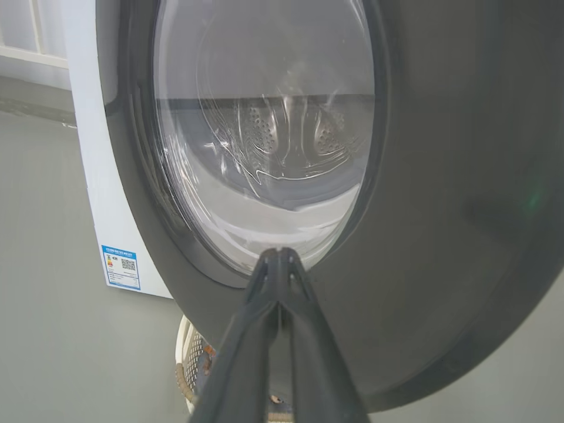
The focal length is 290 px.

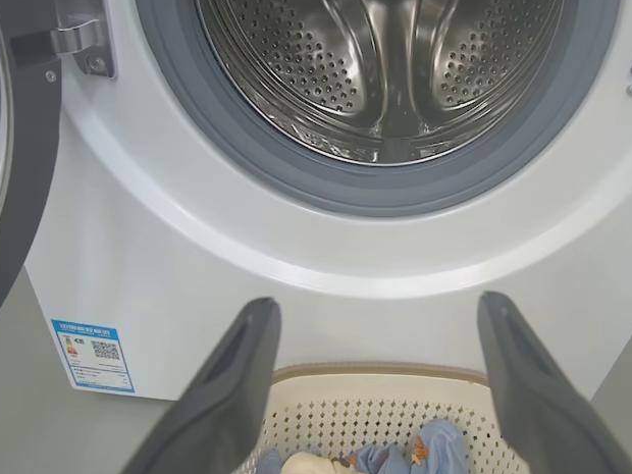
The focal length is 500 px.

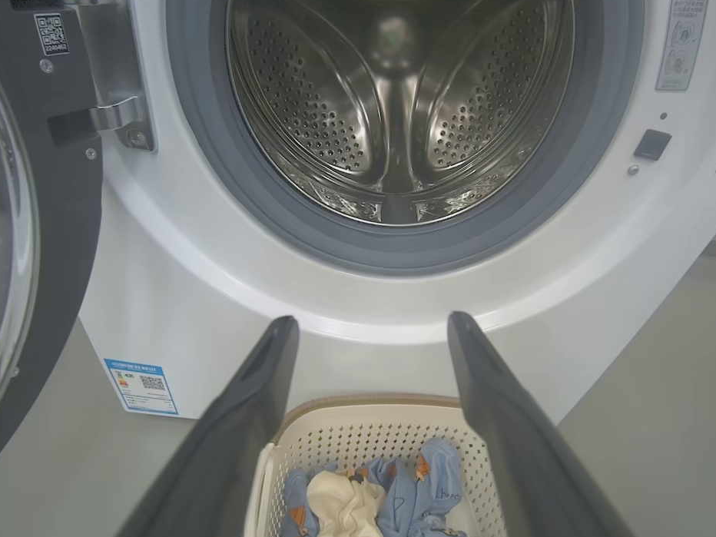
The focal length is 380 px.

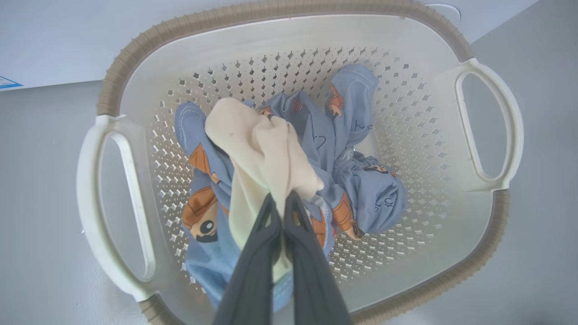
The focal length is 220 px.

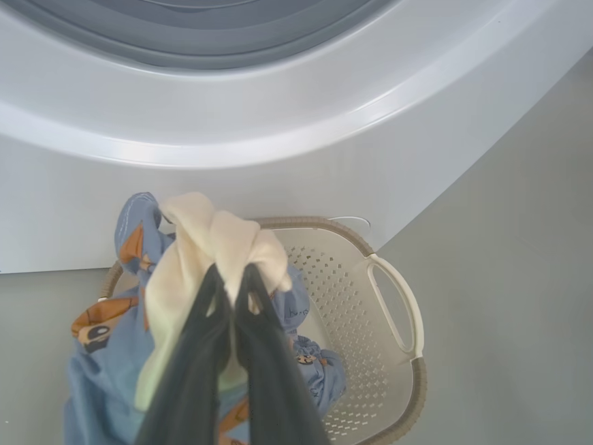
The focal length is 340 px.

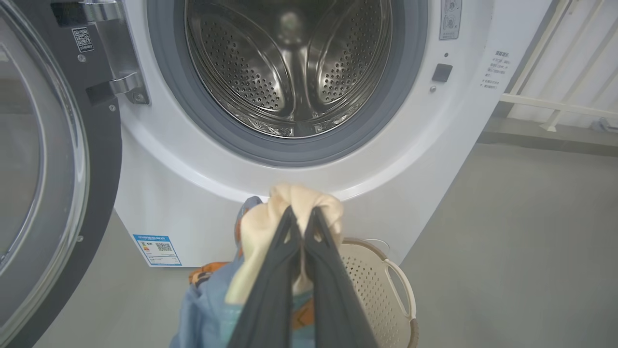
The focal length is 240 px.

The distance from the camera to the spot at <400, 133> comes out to 367 millimetres.
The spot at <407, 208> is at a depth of 455 millimetres.
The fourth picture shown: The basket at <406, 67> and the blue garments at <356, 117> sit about 64 millimetres from each other.
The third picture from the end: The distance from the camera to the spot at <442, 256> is 191 millimetres.
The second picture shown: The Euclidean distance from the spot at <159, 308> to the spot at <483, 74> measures 358 millimetres.
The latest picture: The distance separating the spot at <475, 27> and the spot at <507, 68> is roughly 74 millimetres.
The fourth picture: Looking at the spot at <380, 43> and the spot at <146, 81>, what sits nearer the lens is the spot at <146, 81>.
